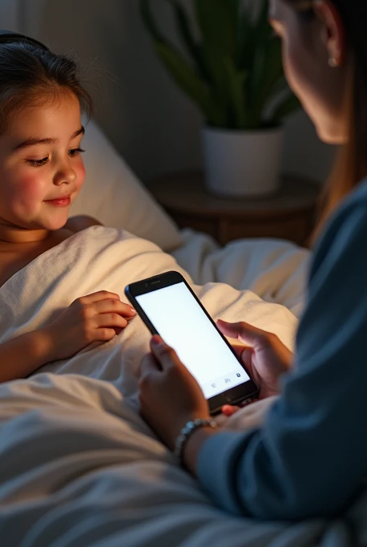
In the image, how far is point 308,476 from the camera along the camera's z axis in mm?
744

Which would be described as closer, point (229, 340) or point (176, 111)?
point (229, 340)

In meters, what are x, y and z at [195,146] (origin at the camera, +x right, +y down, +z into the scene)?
(0.05, -0.46, 3.06)

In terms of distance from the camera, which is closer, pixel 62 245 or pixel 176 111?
pixel 62 245

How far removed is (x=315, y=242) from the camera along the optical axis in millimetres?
784

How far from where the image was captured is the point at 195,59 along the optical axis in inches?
95.3

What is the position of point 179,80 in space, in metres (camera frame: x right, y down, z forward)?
(-0.01, -0.53, 2.32)

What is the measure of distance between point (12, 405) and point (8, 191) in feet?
1.46

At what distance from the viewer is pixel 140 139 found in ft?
9.03

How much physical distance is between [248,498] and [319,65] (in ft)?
1.35

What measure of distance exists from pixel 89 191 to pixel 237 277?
1.07 feet

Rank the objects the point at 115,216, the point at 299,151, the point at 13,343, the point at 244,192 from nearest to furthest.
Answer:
1. the point at 13,343
2. the point at 115,216
3. the point at 244,192
4. the point at 299,151

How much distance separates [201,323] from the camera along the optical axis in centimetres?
111

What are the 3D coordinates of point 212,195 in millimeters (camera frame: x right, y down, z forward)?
(82, -218, 2365)

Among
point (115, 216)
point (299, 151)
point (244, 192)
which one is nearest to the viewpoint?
point (115, 216)

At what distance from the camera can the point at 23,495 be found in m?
0.81

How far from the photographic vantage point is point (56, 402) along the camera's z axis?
3.06 feet

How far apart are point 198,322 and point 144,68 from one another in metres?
1.75

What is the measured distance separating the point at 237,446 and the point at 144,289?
35 cm

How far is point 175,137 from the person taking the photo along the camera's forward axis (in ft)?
9.67

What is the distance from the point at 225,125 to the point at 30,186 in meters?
1.21

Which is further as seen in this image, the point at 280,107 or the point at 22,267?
the point at 280,107

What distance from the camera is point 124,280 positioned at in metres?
1.26
